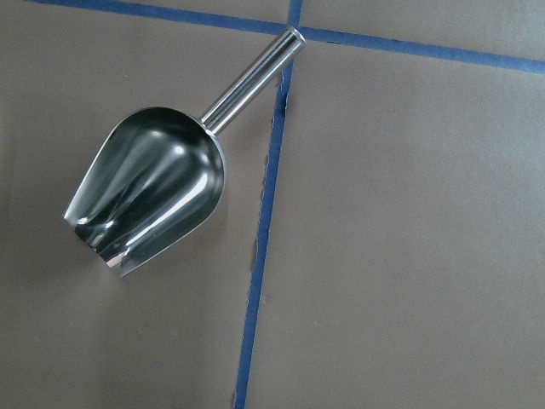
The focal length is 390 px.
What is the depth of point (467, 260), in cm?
34.0
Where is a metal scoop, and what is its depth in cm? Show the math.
Pixel: (150, 197)
Edge pixels: (88, 245), (300, 33)
Apparent size = sqrt((300 - 88)^2 + (245 - 33)^2) = 300 px
Actual size: about 23.7 cm
Depth = focal length * actual size / apparent size = 390 * 23.7 / 300 = 30.8 cm
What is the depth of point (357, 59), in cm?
33.2
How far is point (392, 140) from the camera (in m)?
0.34
